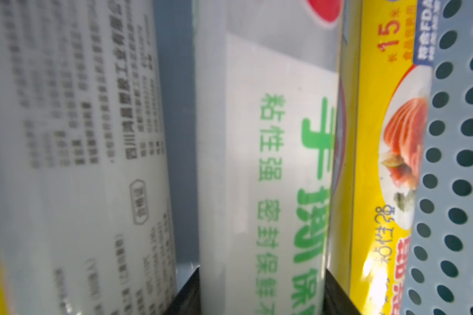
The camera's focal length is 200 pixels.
Operator: Is the slim white cylindrical plastic-wrap roll at <77, 172> less than 5 centimetres from where the fingers end? Answer yes or no.
Robot: no
